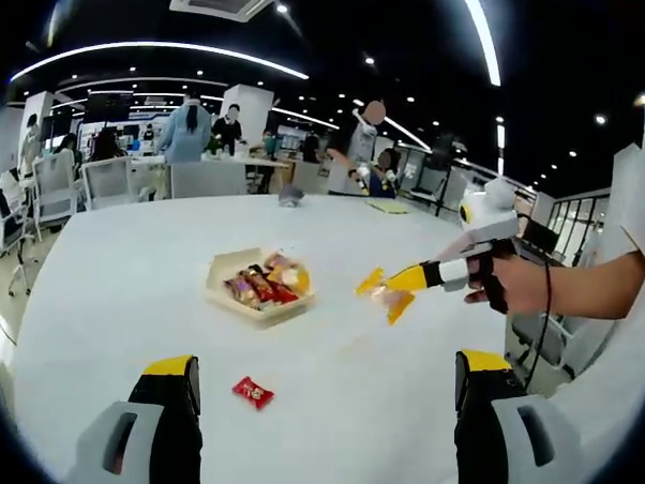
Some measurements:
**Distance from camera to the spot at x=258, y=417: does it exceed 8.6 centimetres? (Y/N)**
Y.

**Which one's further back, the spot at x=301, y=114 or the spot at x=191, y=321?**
The spot at x=301, y=114.

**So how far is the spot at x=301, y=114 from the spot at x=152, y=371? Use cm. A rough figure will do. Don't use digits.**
Six hundred fifty-three centimetres.

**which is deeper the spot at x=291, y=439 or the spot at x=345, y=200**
The spot at x=345, y=200.

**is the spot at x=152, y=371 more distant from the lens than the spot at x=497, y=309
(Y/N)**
N.

